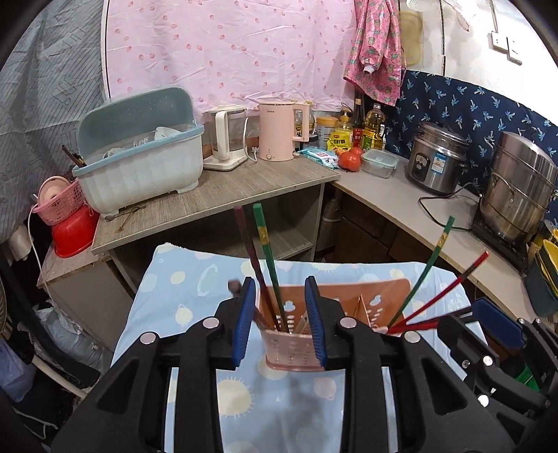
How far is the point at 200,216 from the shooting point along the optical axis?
0.528 m

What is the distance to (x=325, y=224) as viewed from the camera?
3.234ft

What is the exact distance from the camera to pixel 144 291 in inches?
14.35

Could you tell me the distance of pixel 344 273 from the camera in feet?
1.341

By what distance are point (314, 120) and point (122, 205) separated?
3.043ft

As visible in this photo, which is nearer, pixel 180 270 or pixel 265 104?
pixel 180 270

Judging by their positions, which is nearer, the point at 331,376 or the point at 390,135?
the point at 331,376

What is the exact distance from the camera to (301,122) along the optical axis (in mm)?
766

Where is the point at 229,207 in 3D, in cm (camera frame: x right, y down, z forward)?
(-13.4, -5.1, 56.3)

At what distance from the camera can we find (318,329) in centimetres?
8.1

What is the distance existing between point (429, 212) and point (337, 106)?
0.769 m

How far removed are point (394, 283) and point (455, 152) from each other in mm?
706

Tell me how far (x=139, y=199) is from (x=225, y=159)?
0.333m

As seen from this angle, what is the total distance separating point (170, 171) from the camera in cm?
52.7

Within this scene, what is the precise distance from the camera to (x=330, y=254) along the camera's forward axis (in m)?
1.145

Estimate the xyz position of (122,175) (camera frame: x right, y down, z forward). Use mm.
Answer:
(-414, -135, 443)

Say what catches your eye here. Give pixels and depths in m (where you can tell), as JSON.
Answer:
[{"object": "wooden counter", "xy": [216, 199], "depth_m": 0.574}, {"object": "tomato", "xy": [351, 160], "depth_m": 0.800}, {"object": "dish rack", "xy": [140, 164], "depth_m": 0.458}, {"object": "spoon handle", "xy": [302, 322]}, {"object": "rice cooker", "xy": [436, 160], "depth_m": 0.623}]

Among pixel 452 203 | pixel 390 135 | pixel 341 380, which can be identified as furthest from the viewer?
pixel 390 135
